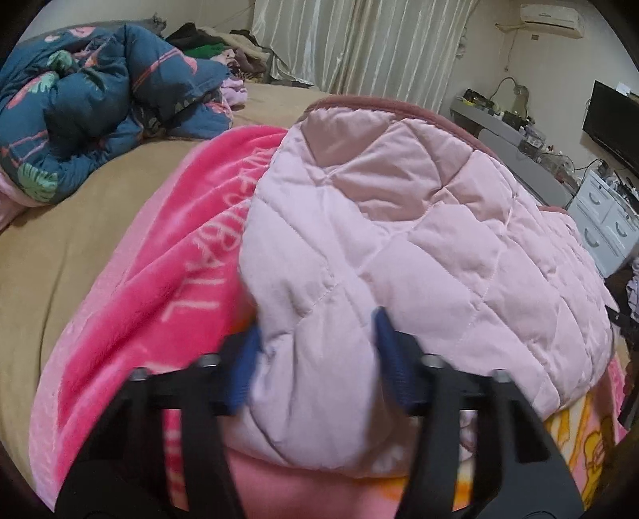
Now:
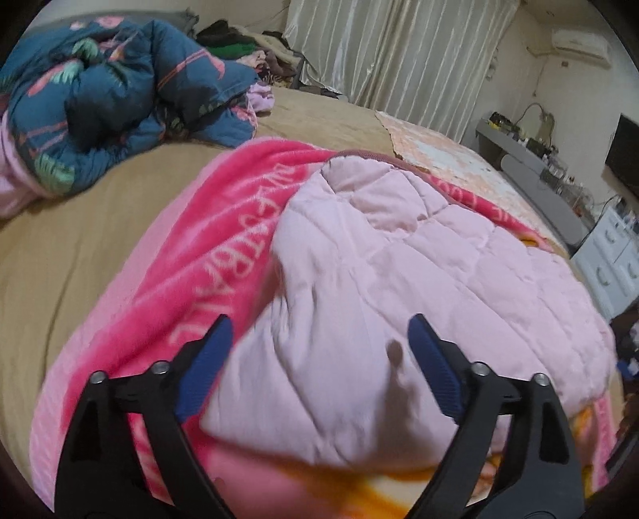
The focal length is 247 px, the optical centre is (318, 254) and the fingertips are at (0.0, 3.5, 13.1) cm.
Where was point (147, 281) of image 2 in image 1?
[137, 264]
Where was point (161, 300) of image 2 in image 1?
[151, 277]
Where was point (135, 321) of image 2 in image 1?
[127, 301]
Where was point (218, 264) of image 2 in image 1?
[206, 238]
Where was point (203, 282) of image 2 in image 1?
[192, 256]
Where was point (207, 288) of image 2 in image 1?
[197, 262]
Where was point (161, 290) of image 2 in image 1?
[152, 267]
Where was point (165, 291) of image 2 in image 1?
[155, 268]
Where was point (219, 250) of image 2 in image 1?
[206, 225]
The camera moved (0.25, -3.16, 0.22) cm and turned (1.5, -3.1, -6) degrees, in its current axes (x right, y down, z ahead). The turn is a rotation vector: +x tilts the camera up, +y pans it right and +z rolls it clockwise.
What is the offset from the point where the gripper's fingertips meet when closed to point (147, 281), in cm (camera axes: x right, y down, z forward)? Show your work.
In image 1: (137, 264)
Lens distortion: too large to triangulate
Depth ≈ 21.9 cm
Right of the camera ≈ -18.6 cm
Down from the camera ≈ 3.0 cm
From the fingertips = (right, down, depth) − fingertips = (-18.6, 3.0, 21.9) − (0.0, 3.5, 13.1) = (-18.6, -0.5, 8.8) cm
Between the fingers? no
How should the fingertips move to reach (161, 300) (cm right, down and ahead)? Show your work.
In image 1: (151, 277)
Lens distortion: too large to triangulate
Depth ≈ 18.8 cm
Right of the camera ≈ -14.3 cm
Down from the camera ≈ 4.2 cm
From the fingertips = (right, down, depth) − fingertips = (-14.3, 4.2, 18.8) − (0.0, 3.5, 13.1) = (-14.3, 0.7, 5.7) cm
Between the fingers? no
